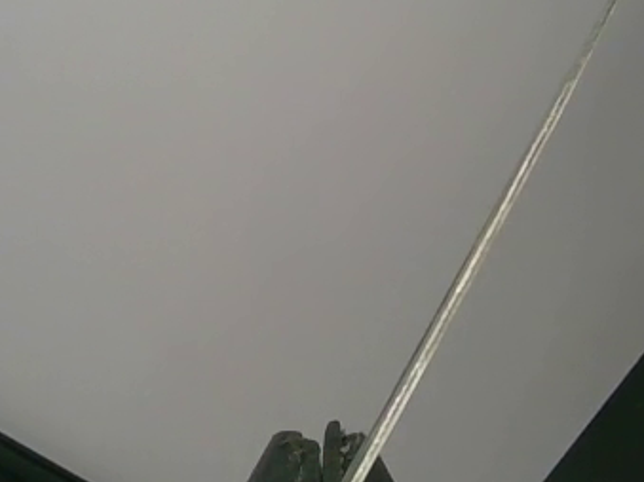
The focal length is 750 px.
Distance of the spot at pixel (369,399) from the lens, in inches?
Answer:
28.2in
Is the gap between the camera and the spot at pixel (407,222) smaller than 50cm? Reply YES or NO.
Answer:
NO
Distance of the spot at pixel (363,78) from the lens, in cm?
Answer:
64.7cm
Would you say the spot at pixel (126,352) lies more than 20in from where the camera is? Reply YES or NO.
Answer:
YES
